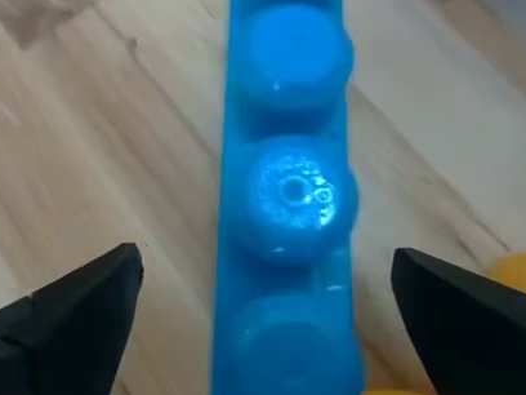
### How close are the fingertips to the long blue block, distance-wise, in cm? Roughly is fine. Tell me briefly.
About 4 centimeters.

